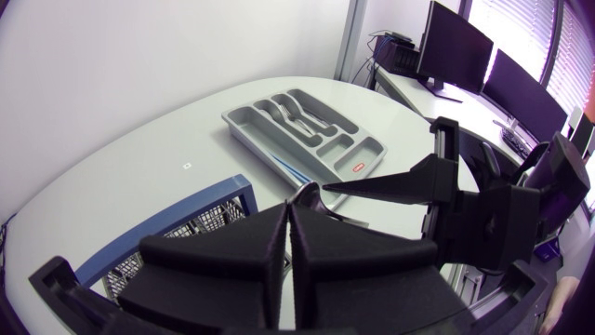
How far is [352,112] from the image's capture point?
71.3 cm

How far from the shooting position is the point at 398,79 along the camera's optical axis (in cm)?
110.7

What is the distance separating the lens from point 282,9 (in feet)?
2.38

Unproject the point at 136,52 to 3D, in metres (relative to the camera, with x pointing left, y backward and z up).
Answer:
(0.421, -0.421, 0.273)

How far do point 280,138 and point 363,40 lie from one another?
122.1 centimetres

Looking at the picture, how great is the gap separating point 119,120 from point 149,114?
0.11 metres

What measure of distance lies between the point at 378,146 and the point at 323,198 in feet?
0.76

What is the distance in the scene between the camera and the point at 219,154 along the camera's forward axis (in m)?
0.49

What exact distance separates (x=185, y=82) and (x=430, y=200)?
0.71m

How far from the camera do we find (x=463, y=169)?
54.7 centimetres

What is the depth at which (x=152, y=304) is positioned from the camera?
0.03 metres

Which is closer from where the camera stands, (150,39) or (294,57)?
(150,39)

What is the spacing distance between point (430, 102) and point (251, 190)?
1131 millimetres

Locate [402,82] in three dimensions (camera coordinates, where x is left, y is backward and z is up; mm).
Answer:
(-671, -1073, 410)

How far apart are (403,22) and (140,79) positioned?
198.4 centimetres

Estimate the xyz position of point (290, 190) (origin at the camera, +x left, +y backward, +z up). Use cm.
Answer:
(-0.4, -43.6, -8.1)

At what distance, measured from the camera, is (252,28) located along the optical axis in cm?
68.5

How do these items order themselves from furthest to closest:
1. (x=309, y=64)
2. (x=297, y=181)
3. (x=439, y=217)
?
(x=309, y=64), (x=297, y=181), (x=439, y=217)

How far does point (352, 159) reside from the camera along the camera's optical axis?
20.44 inches

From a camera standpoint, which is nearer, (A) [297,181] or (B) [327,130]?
(A) [297,181]

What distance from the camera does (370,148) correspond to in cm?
55.6

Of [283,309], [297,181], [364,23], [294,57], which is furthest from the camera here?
[364,23]

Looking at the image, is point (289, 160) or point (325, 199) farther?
point (289, 160)
